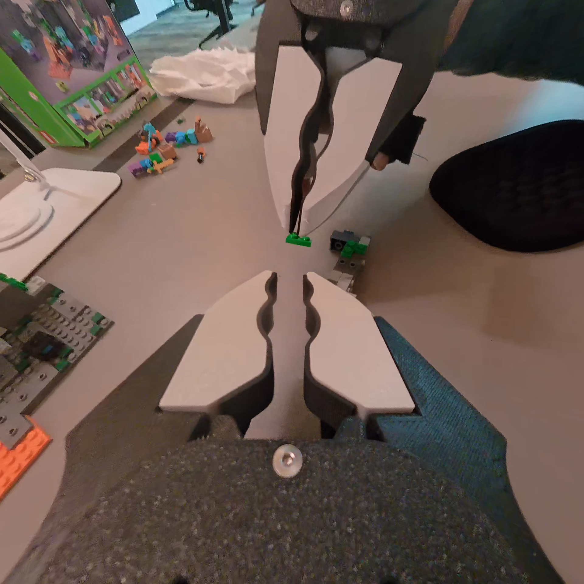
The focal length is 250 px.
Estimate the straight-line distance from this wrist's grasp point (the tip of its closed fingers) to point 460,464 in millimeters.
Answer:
109

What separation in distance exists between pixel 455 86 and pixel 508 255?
0.311m

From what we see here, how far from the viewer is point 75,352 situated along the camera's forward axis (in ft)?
0.648

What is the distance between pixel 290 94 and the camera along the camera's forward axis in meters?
0.130

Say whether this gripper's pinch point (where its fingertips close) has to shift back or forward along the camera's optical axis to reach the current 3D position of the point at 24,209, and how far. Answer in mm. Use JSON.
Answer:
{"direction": "forward", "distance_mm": 160}

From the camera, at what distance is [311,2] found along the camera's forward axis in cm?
11.4

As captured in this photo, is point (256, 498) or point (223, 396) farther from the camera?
point (223, 396)

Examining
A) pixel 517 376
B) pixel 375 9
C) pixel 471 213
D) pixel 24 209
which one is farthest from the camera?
pixel 24 209

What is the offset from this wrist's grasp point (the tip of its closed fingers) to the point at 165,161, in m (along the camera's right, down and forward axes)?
(-0.167, -0.164, 0.181)

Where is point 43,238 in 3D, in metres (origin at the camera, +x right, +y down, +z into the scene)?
(-0.283, -0.062, 0.280)

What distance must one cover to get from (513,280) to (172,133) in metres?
0.442

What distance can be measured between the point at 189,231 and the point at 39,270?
16.1 centimetres

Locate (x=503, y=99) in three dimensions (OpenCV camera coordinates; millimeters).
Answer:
(274, -249, 317)

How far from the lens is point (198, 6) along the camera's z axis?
8.252 ft

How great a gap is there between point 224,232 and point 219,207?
41mm

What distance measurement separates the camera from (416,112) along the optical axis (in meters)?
0.327

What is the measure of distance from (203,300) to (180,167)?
224 mm

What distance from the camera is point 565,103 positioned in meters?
0.293

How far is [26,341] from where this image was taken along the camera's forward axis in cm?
20.4

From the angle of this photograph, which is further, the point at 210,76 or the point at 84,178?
the point at 210,76

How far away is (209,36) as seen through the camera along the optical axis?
9.297 ft

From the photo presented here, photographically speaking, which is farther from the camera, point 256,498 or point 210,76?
point 210,76

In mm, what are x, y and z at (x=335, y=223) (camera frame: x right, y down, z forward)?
(42, -67, 240)

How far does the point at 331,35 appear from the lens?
0.405ft

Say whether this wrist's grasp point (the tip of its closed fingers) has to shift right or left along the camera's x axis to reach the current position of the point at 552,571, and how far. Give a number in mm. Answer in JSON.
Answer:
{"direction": "right", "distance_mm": 44}

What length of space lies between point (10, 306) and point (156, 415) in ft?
0.843

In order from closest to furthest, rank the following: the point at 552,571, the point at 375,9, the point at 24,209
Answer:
1. the point at 552,571
2. the point at 375,9
3. the point at 24,209
